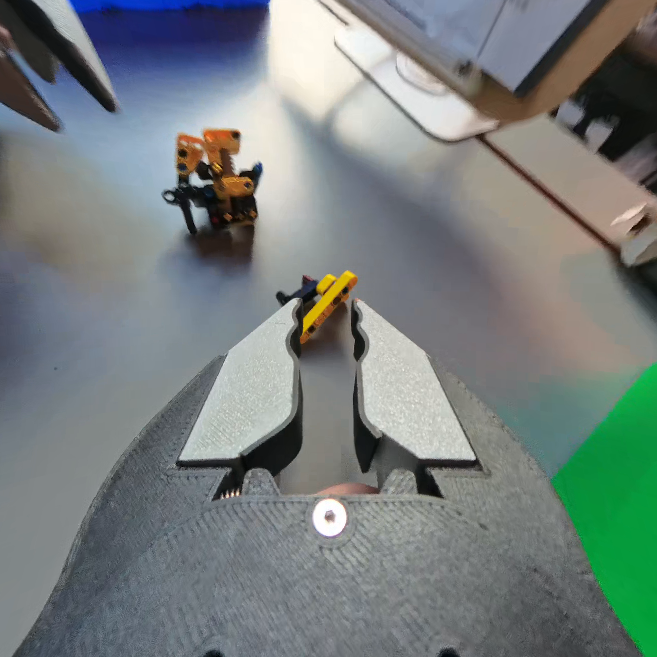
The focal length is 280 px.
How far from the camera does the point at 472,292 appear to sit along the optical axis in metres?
0.228

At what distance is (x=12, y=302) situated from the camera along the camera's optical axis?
153mm

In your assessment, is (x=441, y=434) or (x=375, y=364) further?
(x=375, y=364)

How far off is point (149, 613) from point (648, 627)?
0.133 m

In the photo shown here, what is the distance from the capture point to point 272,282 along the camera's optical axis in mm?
193

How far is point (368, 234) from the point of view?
0.230m

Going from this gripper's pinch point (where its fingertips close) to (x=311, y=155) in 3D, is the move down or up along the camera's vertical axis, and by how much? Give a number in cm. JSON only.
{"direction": "up", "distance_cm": 14.7}

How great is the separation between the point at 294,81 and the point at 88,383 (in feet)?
1.145

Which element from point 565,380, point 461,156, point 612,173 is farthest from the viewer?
point 612,173

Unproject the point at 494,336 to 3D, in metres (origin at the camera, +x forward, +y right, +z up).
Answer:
(0.214, 0.129, -0.006)

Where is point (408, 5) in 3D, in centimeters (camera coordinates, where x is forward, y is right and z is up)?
(24.1, 7.0, 28.3)

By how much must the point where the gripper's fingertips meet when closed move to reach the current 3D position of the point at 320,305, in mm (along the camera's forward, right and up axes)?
(19, -4, 0)

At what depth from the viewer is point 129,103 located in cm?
23.5

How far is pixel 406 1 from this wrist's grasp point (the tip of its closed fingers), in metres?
0.294

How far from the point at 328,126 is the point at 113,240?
228 mm

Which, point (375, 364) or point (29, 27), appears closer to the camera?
point (375, 364)

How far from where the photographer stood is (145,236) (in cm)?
18.7

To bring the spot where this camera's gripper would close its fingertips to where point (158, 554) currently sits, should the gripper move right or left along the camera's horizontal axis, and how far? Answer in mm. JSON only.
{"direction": "left", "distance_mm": 27}

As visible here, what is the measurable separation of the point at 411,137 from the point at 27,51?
0.306 m

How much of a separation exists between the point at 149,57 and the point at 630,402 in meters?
0.503

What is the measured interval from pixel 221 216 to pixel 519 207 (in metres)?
0.299

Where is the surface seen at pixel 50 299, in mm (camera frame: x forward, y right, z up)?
(158, -159, 17)

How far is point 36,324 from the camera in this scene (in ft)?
0.496

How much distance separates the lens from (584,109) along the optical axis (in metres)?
1.525

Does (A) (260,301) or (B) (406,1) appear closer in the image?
(A) (260,301)

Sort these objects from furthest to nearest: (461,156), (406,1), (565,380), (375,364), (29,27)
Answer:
1. (461,156)
2. (406,1)
3. (565,380)
4. (29,27)
5. (375,364)

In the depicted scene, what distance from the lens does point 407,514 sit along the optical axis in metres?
0.050
